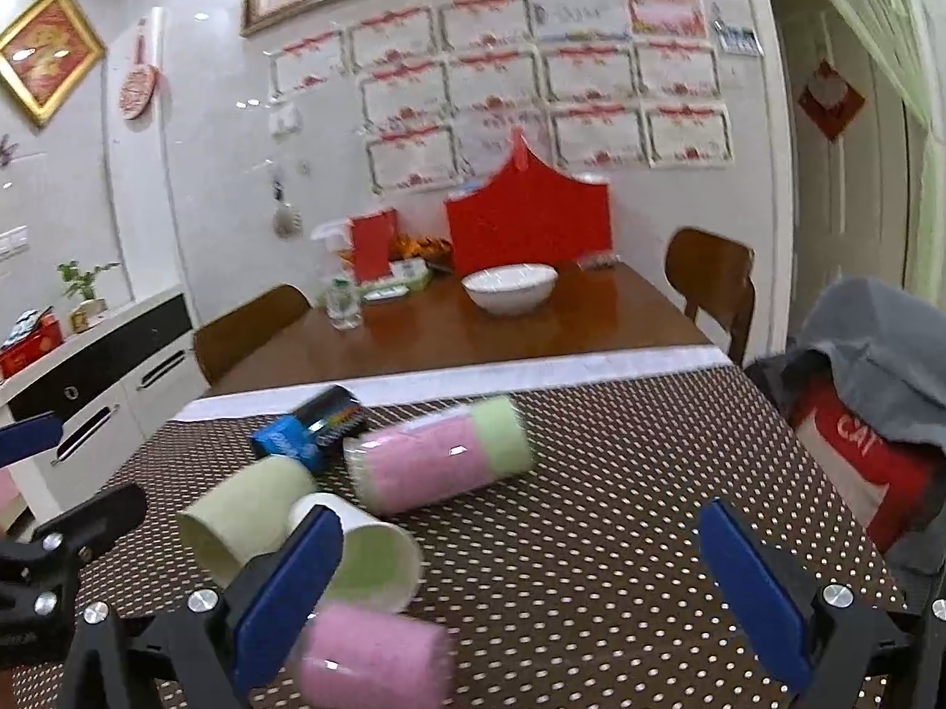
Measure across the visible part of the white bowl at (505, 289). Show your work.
Actual span ≈ 15.1 cm
Edge pixels: (468, 295), (554, 285)
Apparent span = √((554 − 468)² + (295 − 285)²) = 87 px
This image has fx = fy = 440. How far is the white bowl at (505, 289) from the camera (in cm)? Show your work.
Distance from the camera = focal length × actual span / apparent span = 440 × 15.1 / 87 = 76.4 cm
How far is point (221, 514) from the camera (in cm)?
23.7
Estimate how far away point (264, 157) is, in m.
1.127
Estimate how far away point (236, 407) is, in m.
0.564
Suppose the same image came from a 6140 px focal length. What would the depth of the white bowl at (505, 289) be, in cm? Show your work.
Distance from the camera = focal length × actual span / apparent span = 6140 × 15.1 / 87 = 1065.7 cm
